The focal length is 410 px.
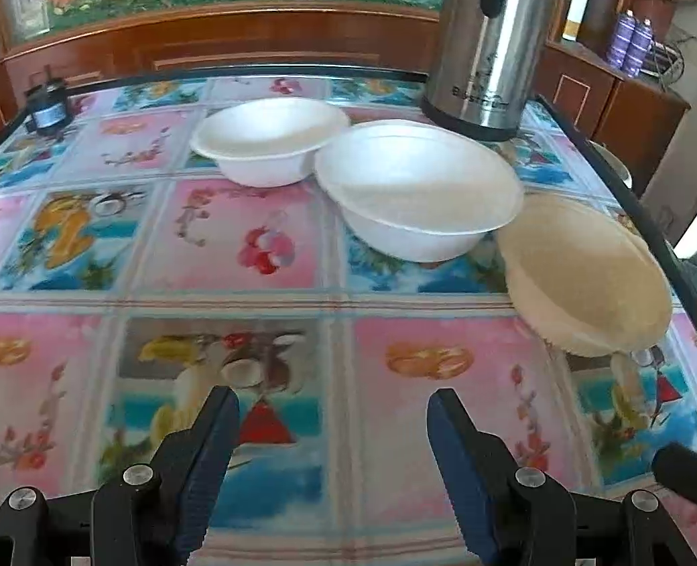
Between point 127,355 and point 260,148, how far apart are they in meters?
0.22

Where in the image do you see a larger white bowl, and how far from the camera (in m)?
[417,189], 0.345 m

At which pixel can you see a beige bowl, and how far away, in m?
(585, 276), 0.290 m

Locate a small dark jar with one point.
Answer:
[45, 106]

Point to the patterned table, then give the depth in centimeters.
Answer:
(69, 263), 26.4 centimeters

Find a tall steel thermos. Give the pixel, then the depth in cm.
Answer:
(498,9), 30.9 cm

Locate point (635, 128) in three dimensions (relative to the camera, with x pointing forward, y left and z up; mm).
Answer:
(1127, -1010, 550)

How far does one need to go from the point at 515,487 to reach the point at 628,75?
4.888ft

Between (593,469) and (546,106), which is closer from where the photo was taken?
(593,469)

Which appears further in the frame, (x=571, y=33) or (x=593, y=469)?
(x=571, y=33)

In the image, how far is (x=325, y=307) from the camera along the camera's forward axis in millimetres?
259

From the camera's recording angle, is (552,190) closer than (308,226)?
No

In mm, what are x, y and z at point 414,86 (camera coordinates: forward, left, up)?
(514, -91, 267)

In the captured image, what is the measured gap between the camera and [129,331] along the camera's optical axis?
0.761 ft

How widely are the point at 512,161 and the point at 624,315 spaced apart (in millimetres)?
216

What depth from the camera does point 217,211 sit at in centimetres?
31.1

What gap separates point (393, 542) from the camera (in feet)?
0.56

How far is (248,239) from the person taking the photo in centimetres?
29.3

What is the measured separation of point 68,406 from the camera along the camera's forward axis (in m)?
0.19

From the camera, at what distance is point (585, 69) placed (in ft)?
3.43

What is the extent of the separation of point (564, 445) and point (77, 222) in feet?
1.30

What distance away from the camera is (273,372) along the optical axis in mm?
226
